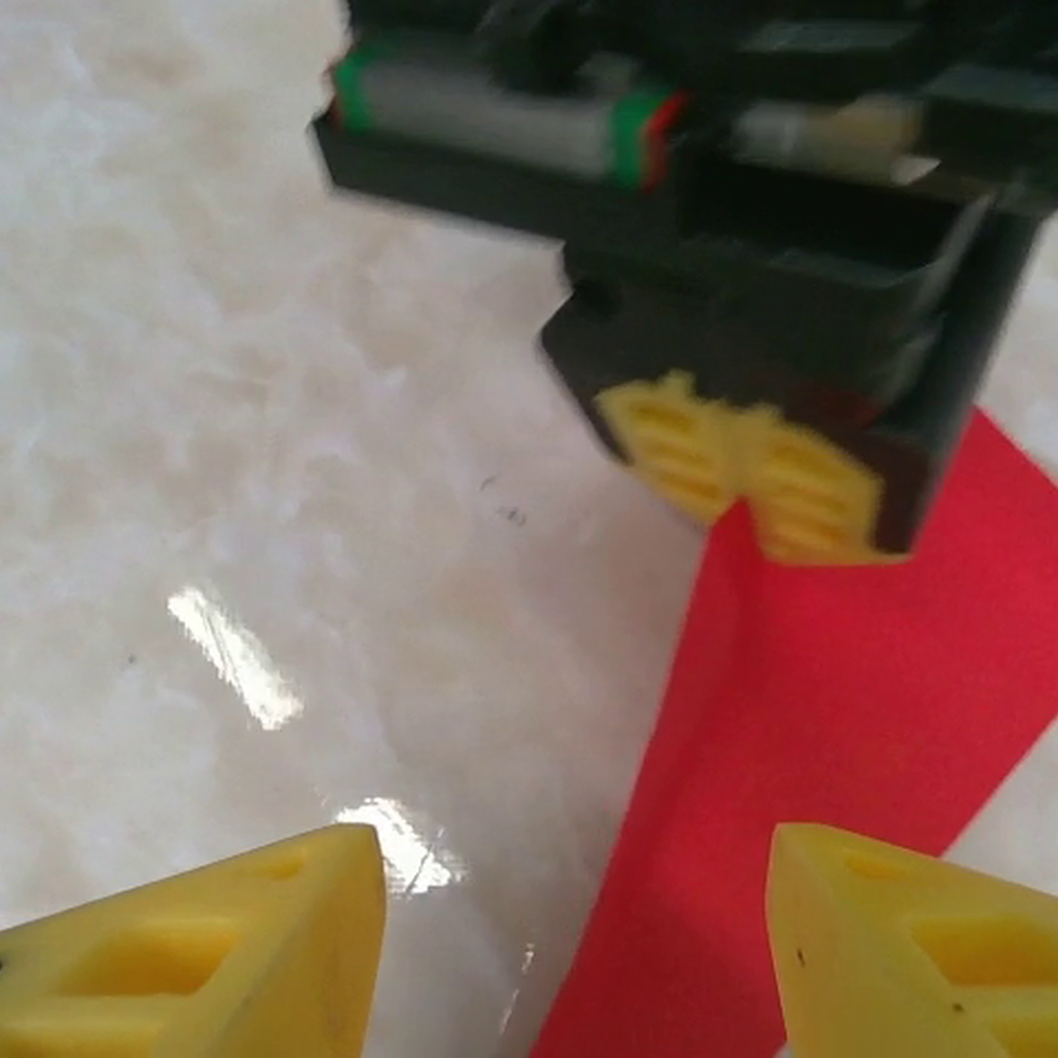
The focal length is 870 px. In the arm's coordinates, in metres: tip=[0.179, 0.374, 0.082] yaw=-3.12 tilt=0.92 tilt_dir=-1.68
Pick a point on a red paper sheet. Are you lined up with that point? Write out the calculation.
Red paper sheet: at (860, 699)
Spot straight below the gripper: (513, 907)
Offset right in the picture ≈ 0.069 m
Offset up in the picture ≈ 0.040 m
Picture right, in the arm's axes = (cos(yaw), sin(yaw)) = (cos(-3.12), sin(-3.12)) = (-1.000, -0.022)
Picture up, in the arm's axes = (-sin(yaw), cos(yaw)) = (0.022, -1.000)
Move = offset right × picture right + offset up × picture up = 0.069 × (-1.000, -0.022) + 0.040 × (0.022, -1.000) = (-0.068, -0.042) m
Target = tip + move = (0.179, 0.374) + (-0.068, -0.042) = (0.111, 0.332) m
Distance to move = √((-0.068)² + (-0.042)²) = 0.080 m
Lined up (within 0.02 m)? 0.080 ≥ 0.02, so no
